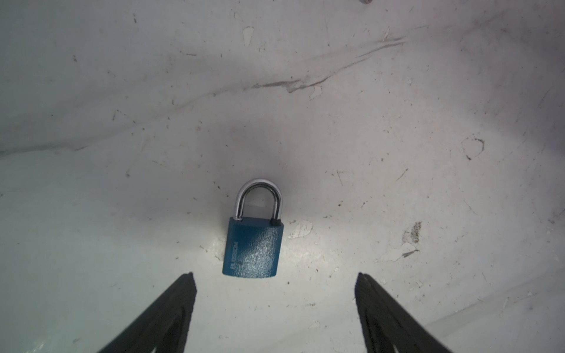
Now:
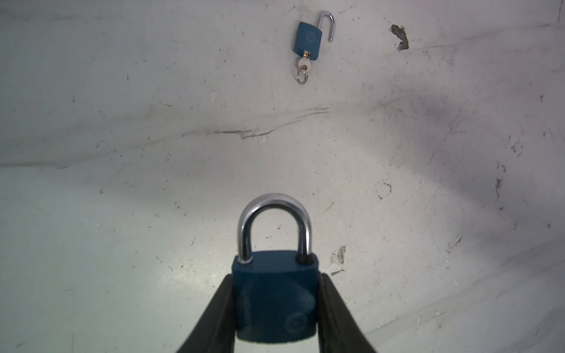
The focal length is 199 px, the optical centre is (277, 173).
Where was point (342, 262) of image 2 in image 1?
[416, 241]
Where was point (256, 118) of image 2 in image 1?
[306, 61]
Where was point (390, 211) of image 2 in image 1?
[480, 175]
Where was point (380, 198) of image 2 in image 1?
[469, 158]
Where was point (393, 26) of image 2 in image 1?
out of view
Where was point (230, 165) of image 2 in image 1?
[277, 129]
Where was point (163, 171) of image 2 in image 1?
[196, 144]
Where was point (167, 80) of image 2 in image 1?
[186, 17]
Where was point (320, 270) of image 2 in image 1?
[390, 251]
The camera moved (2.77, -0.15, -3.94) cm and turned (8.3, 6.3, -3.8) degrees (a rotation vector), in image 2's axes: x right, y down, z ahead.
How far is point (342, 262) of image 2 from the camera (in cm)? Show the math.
Match in image 1: (416, 241)
Lens distortion: small, but non-square pixels can throw off triangulation
Depth ≈ 21.5 cm
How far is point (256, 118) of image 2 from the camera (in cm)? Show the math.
Match in image 1: (306, 61)
Lens distortion: small, but non-square pixels can throw off triangulation
Depth ≈ 18.5 cm
